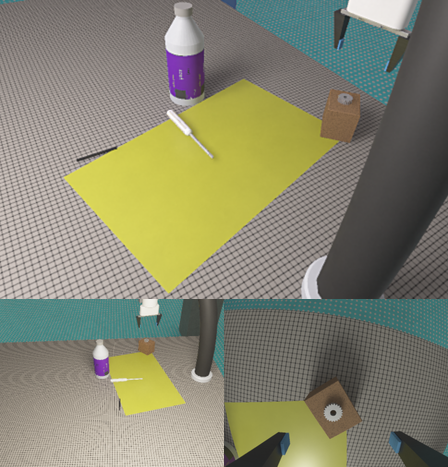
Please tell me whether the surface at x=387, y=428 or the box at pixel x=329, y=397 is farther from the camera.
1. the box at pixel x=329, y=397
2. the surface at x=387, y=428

2.

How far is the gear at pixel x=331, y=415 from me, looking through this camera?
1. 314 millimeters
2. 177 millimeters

2.

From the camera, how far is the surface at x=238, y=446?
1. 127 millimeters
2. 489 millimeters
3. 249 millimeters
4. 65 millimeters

3.

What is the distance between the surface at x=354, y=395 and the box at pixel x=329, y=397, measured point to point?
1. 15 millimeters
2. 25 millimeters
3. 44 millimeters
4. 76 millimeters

4.

